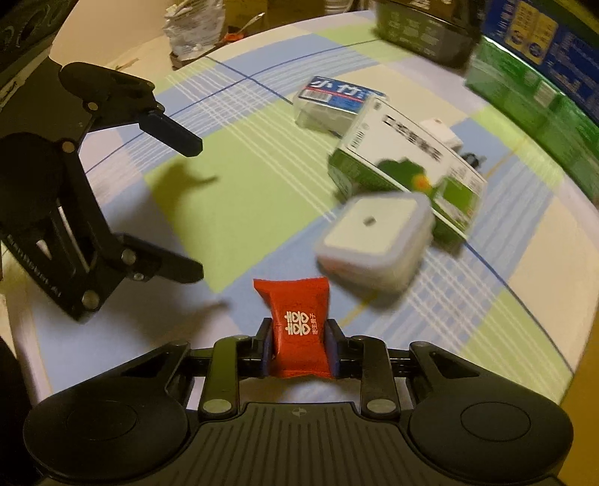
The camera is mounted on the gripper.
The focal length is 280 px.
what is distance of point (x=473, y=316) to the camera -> It's about 177 millimeters away.
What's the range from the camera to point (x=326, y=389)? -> About 160 millimeters from the camera.
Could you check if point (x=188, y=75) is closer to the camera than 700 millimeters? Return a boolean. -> True
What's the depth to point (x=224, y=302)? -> Roughly 185 millimeters.
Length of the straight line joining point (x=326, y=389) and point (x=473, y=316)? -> Looks like 120 millimeters.
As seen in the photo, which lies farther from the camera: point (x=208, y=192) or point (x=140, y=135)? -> I'd go with point (x=140, y=135).
